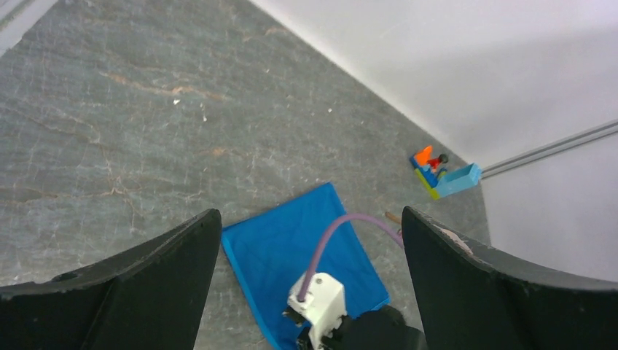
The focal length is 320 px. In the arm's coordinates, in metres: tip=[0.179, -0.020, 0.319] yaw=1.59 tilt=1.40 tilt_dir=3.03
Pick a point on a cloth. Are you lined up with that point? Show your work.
Cloth: at (269, 242)
Spot straight below the gripper: (158, 289)
Offset right in the image ≈ 0.144 m
Offset up in the image ≈ 0.078 m
Image right, in the arm's axes = (cos(yaw), sin(yaw)) = (cos(1.59), sin(1.59)) = (-0.019, 1.000)
Image up, in the arm's axes = (-sin(yaw), cos(yaw)) = (-1.000, -0.019)
Move = offset right * image right + offset up * image up = 0.144 * (-0.019, 1.000) + 0.078 * (-1.000, -0.019) = (-0.081, 0.143) m
Target = tip + move = (0.179, -0.020) + (-0.081, 0.143) = (0.098, 0.123) m
Distance to move = sqrt((-0.081)^2 + 0.143^2) = 0.164 m
Lined up (within 0.02 m)? 0.164 >= 0.02, so no
